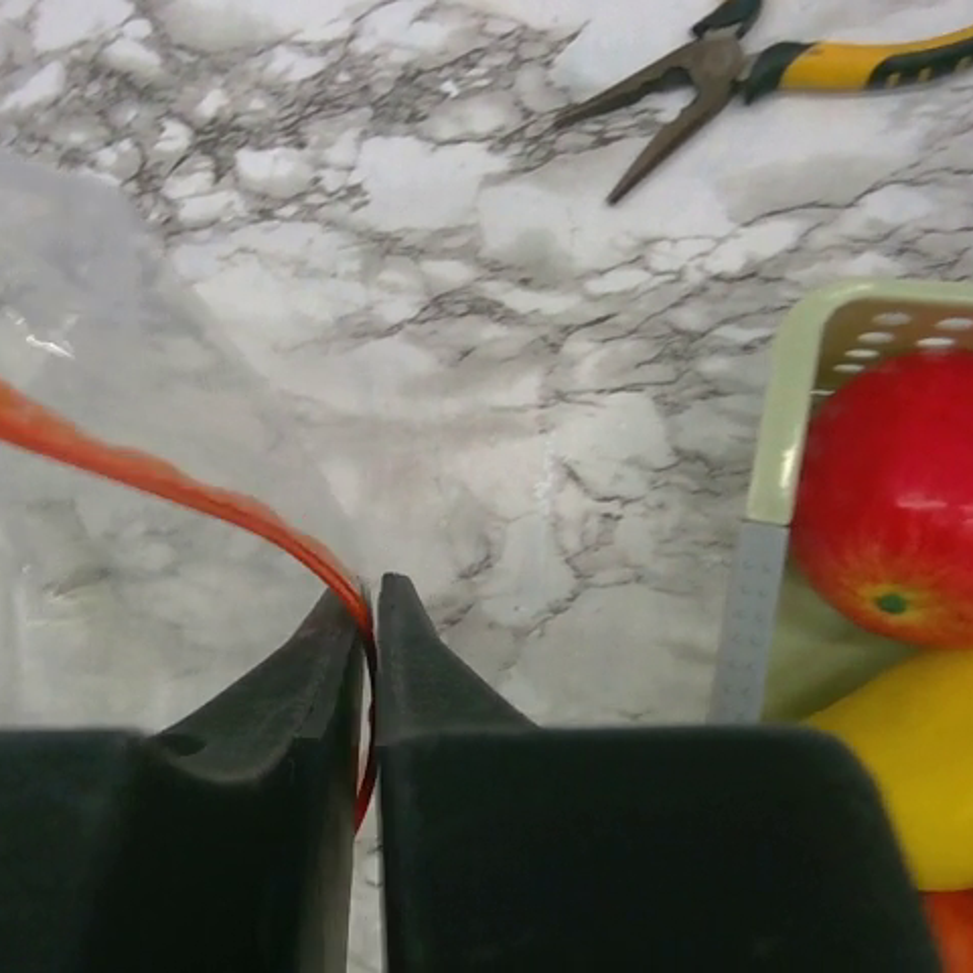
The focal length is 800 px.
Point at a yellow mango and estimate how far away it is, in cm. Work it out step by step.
Position in the image: (957, 751)
Edge pixels: (920, 652), (957, 889)
Size in pixels = sqrt((957 - 920)^2 + (889 - 652)^2) = 240 px
Physical size: about 6.3 cm
Depth = focal length * physical size / size in pixels = 800 * 6.3 / 240 = 21.0 cm
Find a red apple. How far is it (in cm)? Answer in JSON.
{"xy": [929, 497], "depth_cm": 19.4}
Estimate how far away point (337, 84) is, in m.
0.342
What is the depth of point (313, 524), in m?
0.330
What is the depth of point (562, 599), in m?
0.297
